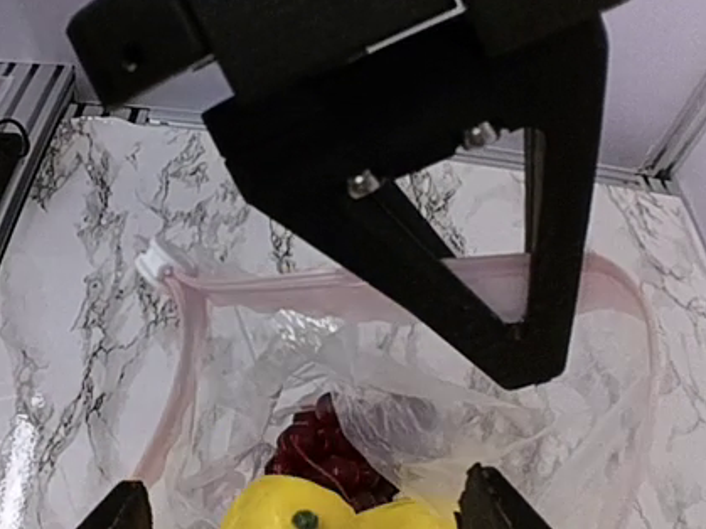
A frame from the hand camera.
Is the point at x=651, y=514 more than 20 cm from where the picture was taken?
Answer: Yes.
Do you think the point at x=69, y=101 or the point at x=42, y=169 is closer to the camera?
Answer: The point at x=42, y=169.
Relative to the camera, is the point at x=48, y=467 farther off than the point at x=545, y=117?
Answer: Yes.
